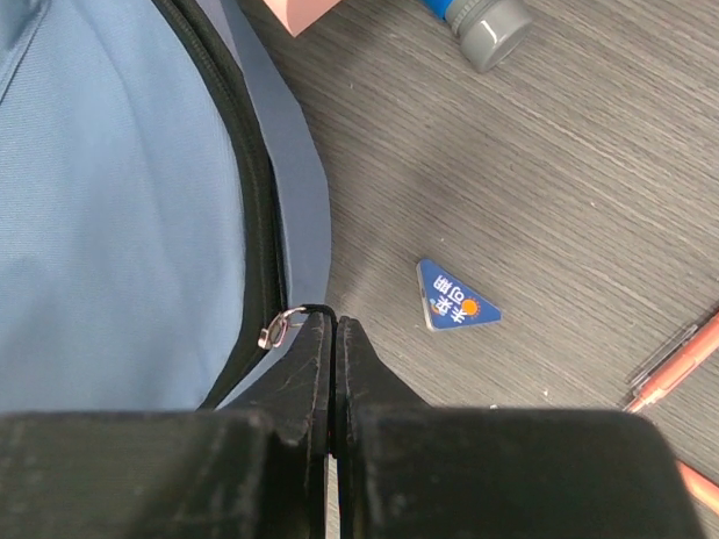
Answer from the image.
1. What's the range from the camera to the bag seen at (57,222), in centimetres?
25.5 centimetres
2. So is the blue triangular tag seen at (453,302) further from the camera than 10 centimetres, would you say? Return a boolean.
true
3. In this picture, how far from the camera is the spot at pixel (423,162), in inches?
10.6 inches
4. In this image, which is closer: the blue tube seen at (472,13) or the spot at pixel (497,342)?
the blue tube seen at (472,13)
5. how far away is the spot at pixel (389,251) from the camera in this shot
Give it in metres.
0.277 metres
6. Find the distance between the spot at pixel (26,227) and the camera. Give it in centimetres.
26.0 centimetres
